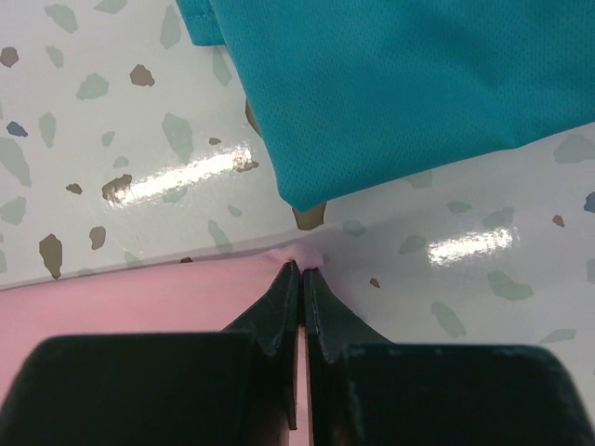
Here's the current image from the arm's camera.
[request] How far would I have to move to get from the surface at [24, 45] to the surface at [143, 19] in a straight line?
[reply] 5.9 cm
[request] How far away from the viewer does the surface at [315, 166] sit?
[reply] 12.3 cm
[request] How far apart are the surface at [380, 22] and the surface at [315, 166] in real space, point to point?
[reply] 4.7 cm
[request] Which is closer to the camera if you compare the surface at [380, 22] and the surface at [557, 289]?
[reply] the surface at [380, 22]
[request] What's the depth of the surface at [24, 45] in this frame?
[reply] 15.7 cm
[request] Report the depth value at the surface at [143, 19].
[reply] 14.4 cm
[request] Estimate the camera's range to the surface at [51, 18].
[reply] 15.1 cm
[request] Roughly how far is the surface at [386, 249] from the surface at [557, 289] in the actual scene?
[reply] 6.8 cm
